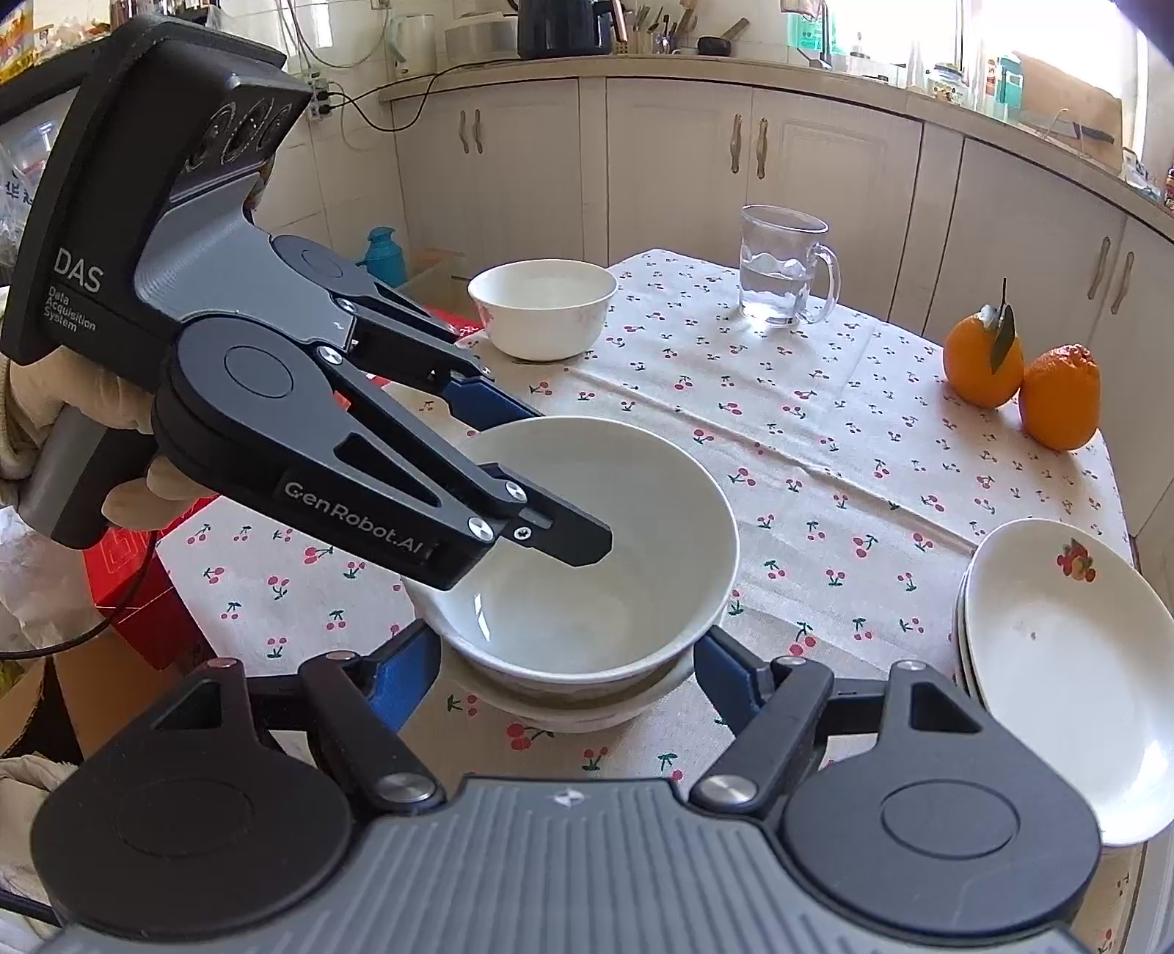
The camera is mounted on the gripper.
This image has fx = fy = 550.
Measure the straight-line distance from the white bowl at [556, 293] to the cherry-print cloth at [862, 481].
(a) 16.1 centimeters (b) 27.8 centimeters
(b)

Quick check: the white bowl at [556, 293] wider than 3.9 centimeters?
(a) Yes (b) No
(a)

How far does the top plate at [1033, 584] lie from the point of view of this shot?
(a) 21.3 centimeters (b) 45.5 centimeters
(a)

Given the cherry-print cloth and the white bowl at [556, 293], return the one farther from the camera.
(a) the white bowl (b) the cherry-print cloth
(a)

